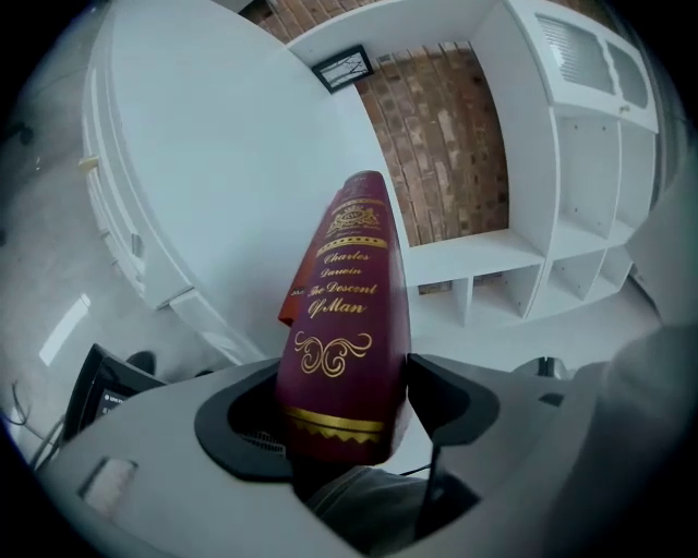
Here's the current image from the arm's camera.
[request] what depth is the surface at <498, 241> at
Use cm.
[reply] approx. 46.9 centimetres
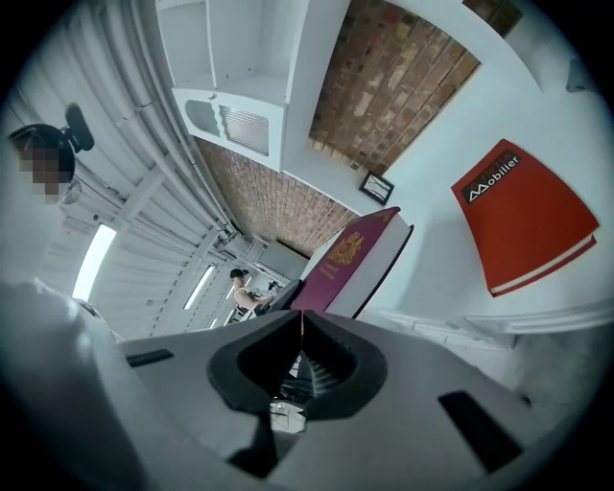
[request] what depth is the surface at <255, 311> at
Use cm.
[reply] approx. 28.0 centimetres
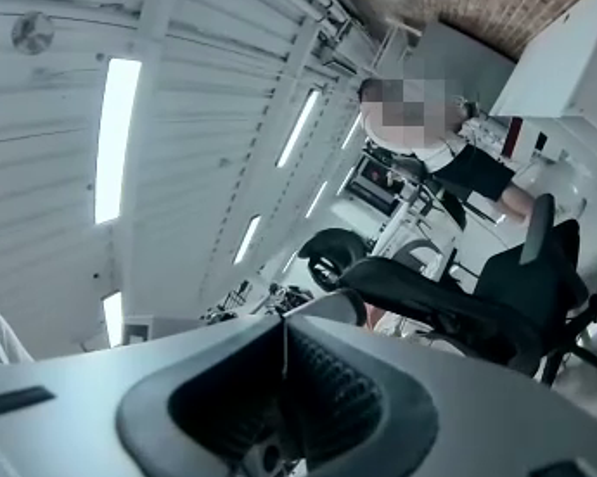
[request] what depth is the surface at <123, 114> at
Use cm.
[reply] approx. 136.1 centimetres
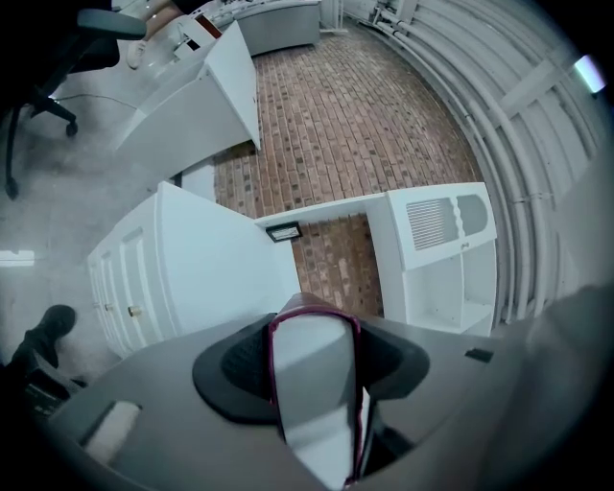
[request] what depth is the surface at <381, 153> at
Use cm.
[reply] approx. 81.1 centimetres
